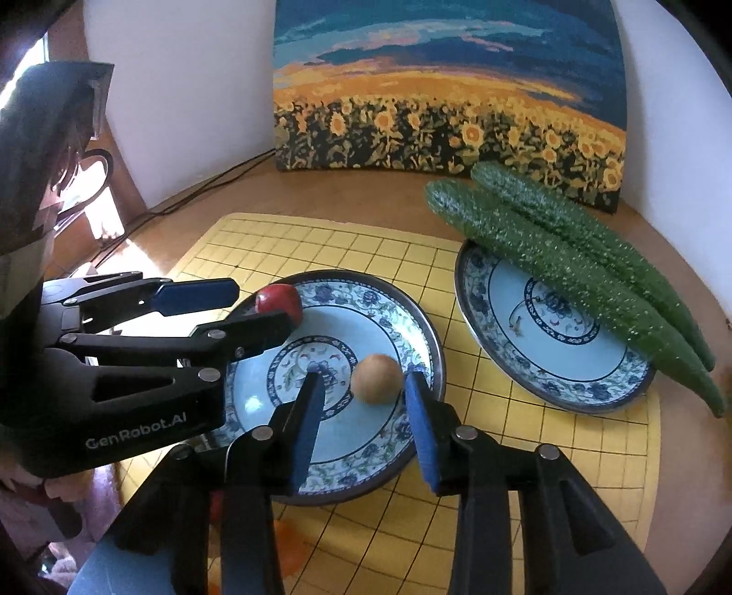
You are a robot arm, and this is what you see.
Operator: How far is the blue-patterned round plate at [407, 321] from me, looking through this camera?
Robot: 0.169 m
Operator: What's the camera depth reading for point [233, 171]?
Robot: 0.410 m
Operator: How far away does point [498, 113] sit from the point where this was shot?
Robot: 0.248 m
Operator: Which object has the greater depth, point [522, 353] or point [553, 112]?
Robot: point [553, 112]
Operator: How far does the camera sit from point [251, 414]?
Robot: 0.146 m
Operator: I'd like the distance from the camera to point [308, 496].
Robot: 0.107 m
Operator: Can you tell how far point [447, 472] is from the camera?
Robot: 0.065 m
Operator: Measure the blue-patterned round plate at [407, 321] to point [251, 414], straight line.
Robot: 0.109 m
